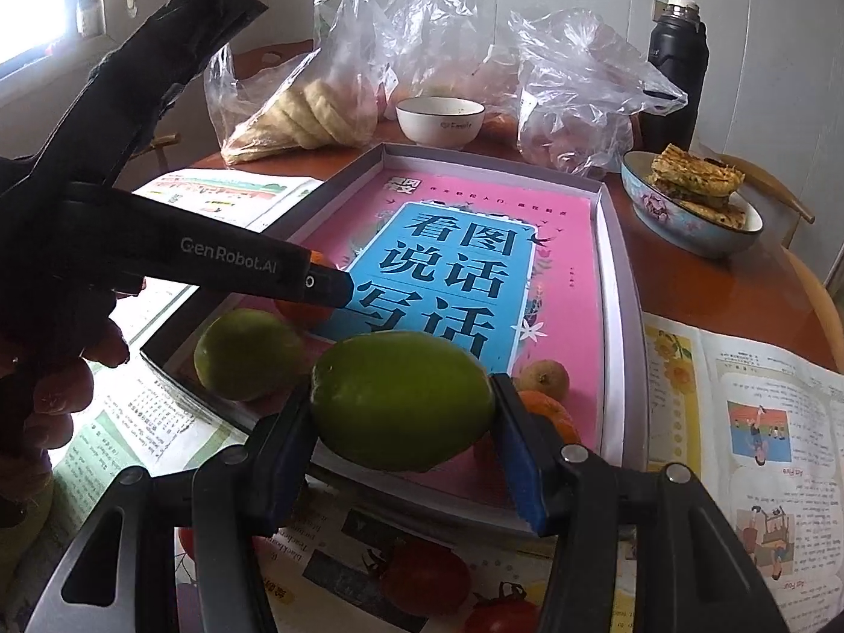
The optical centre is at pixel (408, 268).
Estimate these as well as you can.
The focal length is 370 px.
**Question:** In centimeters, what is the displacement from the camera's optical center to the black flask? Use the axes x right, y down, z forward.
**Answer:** (39.9, -31.8, 36.6)

